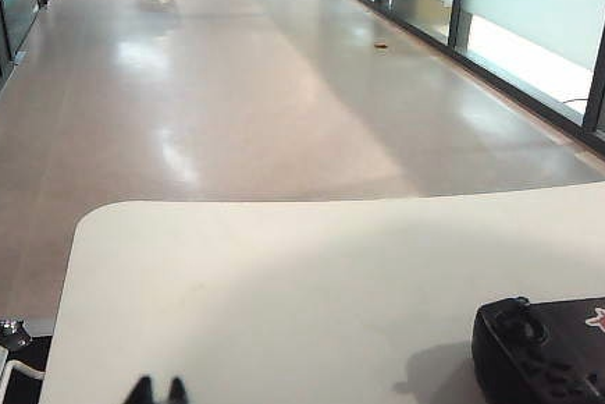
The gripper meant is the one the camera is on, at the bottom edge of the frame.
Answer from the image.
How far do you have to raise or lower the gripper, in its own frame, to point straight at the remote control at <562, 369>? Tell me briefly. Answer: It's 0.203 meters down in the gripper's frame.
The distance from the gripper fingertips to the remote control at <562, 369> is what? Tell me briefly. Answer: About 0.342 meters straight-line.
